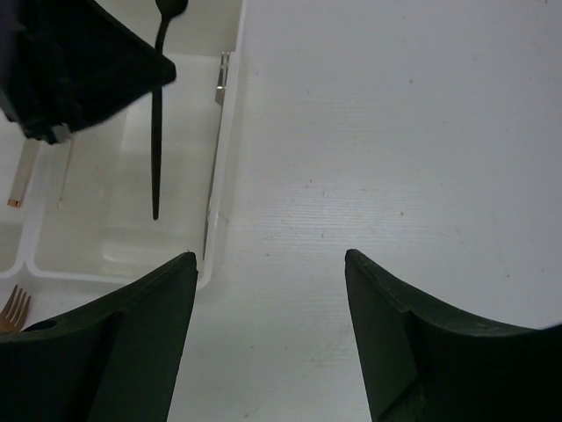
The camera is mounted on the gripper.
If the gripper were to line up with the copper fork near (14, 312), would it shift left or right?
left
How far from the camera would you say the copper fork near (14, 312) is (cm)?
33.9
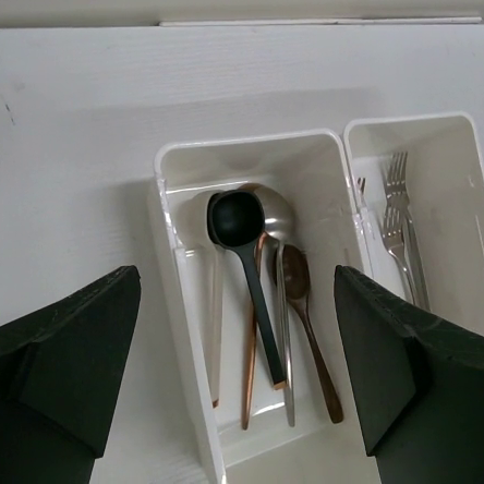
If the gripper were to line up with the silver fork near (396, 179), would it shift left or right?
right
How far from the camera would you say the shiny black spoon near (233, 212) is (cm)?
33.2
